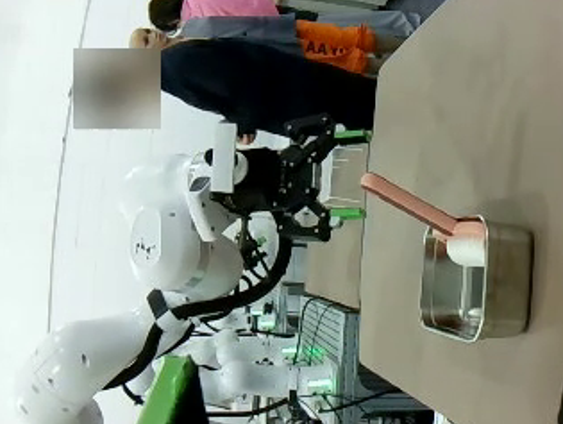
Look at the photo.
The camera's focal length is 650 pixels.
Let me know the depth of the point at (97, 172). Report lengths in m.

4.990 metres

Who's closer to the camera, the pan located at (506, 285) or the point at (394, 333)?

the pan located at (506, 285)

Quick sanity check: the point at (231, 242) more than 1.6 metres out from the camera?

nope

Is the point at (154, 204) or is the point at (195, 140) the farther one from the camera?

the point at (195, 140)

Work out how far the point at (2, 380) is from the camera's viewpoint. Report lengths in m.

4.723 metres

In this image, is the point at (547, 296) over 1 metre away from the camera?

nope

